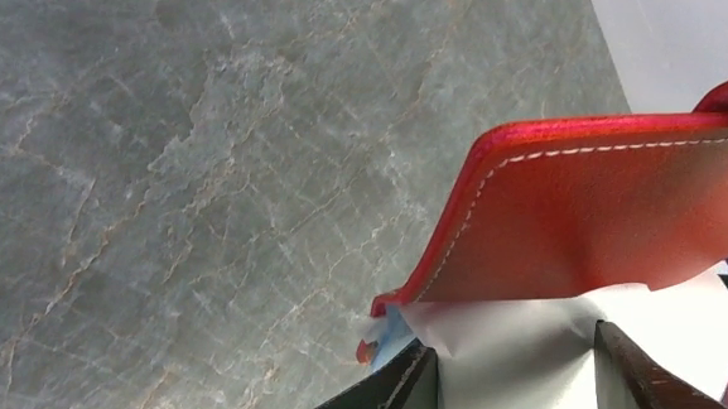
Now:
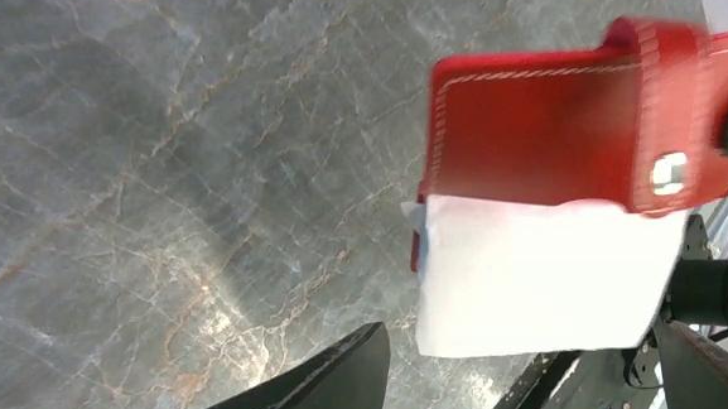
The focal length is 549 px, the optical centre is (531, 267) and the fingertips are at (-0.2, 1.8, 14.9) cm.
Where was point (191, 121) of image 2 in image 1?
[89, 269]
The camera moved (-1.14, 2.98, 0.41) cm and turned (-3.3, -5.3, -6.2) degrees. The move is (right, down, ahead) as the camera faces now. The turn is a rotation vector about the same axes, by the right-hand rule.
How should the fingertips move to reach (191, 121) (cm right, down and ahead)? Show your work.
In image 1: (89, 269)
Lens distortion: small
Corrected for the turn = (89, 269) rotated by (3.3, 5.3, 6.2) degrees = (169, 196)
Disparity in y = 196 - 121 = 75 px
Pixels from centre = 196 - 267 = -71 px
Depth = (focal length * move down - pixels from centre * move ahead) / disparity = (549 * 2.98 - (-71) * 0.41) / 75 = (1636.02 - (-29.11)) / 75 = 1665.13 / 75 = 22.2 cm
Right of the camera: about -13.9 cm
Down from the camera: about -6.0 cm
Offset = (right, down, depth) - fingertips = (-13.9, -6.0, 22.2) - (-0.2, 1.8, 14.9) = (-13.7, -7.8, 7.3) cm
Between the fingers? no
